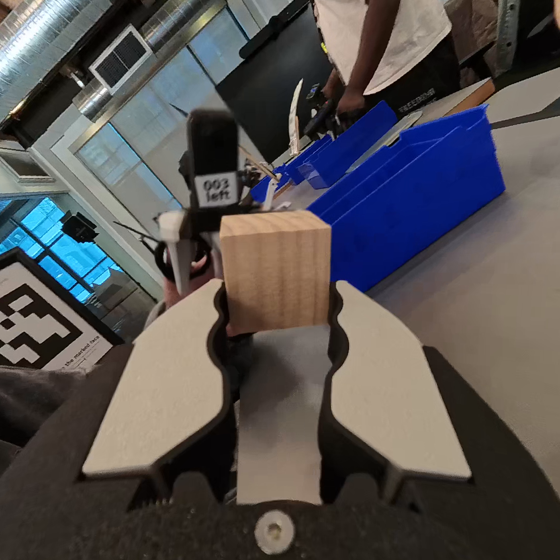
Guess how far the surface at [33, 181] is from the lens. 4132 millimeters
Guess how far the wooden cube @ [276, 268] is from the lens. 116 millimeters
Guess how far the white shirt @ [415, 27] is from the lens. 1110 millimeters
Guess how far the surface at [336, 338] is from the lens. 98 millimeters
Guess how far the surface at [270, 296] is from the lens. 119 millimeters
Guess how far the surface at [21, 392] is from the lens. 356 millimeters
